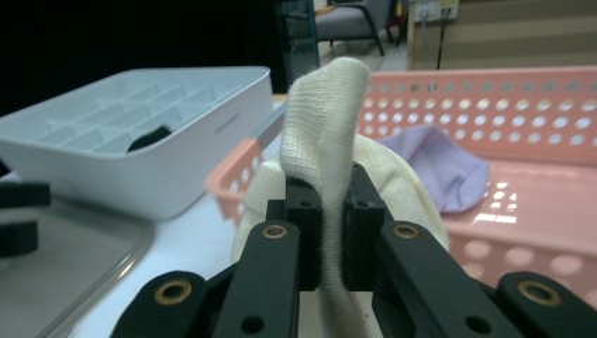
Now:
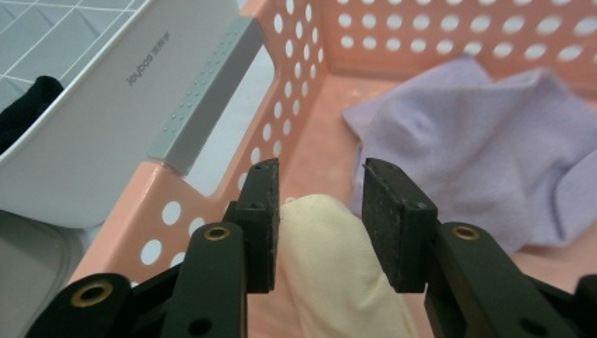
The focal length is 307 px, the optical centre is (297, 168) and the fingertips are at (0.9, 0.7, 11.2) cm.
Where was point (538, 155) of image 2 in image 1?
[446, 173]
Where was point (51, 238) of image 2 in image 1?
[131, 228]
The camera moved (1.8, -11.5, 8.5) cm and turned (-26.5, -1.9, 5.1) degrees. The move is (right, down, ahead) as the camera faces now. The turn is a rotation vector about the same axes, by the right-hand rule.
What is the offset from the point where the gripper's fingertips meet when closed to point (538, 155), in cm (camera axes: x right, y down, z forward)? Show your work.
Match in image 1: (446, 173)
Lens distortion: small
With the camera's turn undone = (446, 173) rotated by (26.5, 1.9, -5.1) degrees = (471, 3)
Shift in y = 3 - 155 = -152 px
Pixels from centre = 3 - 168 = -165 px
Depth = (focal length × move down - pixels from centre × move ahead) / shift = (307 × (-11.5) - (-165) × 8.5) / (-152) = (-3530.5 - (-1402.5)) / (-152) = -2128 / (-152) = 14.0 cm
Right of the camera = (x - centre x) × depth / focal length = (538 - 297) × 14.0 / 307 = 11.0 cm
Down from the camera = (y - centre y) × depth / focal length = (155 - 168) × 14.0 / 307 = -0.6 cm
Offset = (right, down, depth) - fingertips = (11.0, -0.6, 14.0) - (0.9, 0.7, 11.2) = (10.1, -1.3, 2.8) cm
Between the fingers? no
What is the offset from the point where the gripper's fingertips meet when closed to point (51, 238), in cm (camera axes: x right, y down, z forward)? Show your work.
Match in image 1: (131, 228)
Lens distortion: small
With the camera's turn undone = (131, 228) rotated by (26.5, 1.9, -5.1) degrees = (142, 98)
Shift in y = 98 - 238 = -140 px
Pixels from centre = 98 - 168 = -70 px
Depth = (focal length × move down - pixels from centre × move ahead) / shift = (307 × (-11.5) - (-70) × 8.5) / (-140) = (-3530.5 - (-595)) / (-140) = -2935.5 / (-140) = 21.0 cm
Right of the camera ≈ -17.0 cm
Down from the camera ≈ 4.8 cm
Offset = (right, down, depth) - fingertips = (-17.0, 4.8, 21.0) - (0.9, 0.7, 11.2) = (-17.9, 4.1, 9.8) cm
Between the fingers? no
